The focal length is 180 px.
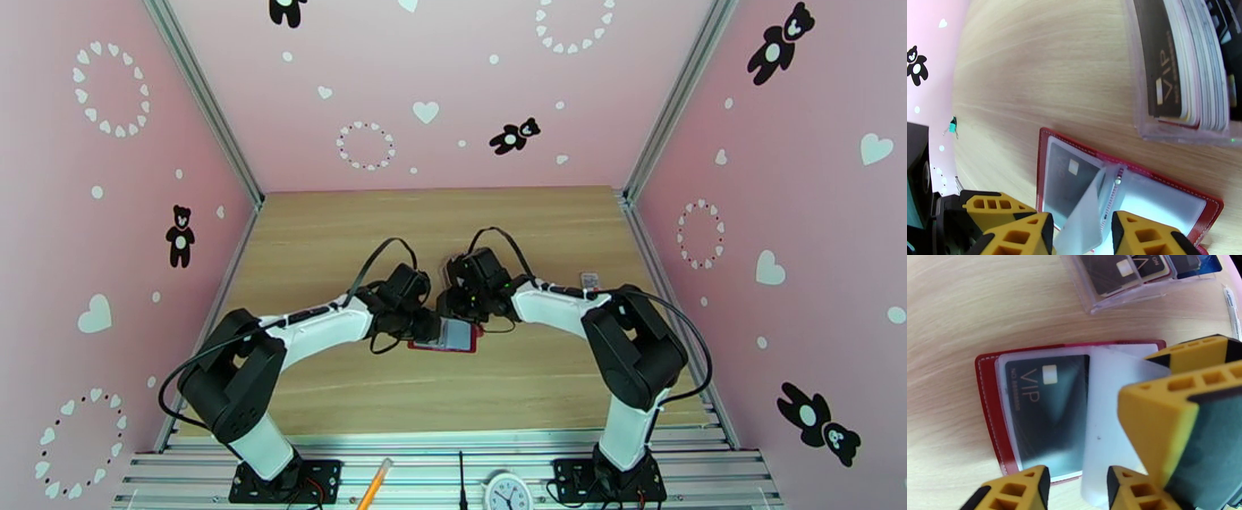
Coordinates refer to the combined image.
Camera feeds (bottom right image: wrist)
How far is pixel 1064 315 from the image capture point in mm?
116

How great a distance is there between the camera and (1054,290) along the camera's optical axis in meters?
0.11

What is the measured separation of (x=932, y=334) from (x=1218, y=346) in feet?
0.59

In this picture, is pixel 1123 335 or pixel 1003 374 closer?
pixel 1003 374

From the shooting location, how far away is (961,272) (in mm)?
83

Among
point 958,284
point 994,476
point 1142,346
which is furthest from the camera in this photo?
point 1142,346

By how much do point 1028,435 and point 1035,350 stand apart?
53 mm

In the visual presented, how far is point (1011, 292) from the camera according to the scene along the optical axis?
0.10 m

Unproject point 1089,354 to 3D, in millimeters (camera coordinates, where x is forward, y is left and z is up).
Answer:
(113, -9, 20)

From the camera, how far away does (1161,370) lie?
0.09 metres

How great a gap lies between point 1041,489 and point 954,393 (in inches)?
3.19

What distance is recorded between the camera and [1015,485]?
0.224ft

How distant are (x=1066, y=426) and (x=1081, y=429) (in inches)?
0.43

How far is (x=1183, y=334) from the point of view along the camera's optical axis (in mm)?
163

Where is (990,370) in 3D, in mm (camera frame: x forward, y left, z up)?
(97, 51, 9)

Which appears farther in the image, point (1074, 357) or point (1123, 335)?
point (1123, 335)

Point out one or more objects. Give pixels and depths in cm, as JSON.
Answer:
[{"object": "table", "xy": [969, 305], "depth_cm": 9.1}, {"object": "card holder", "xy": [989, 398], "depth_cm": 9.8}]

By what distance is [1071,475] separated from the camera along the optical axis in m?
0.12
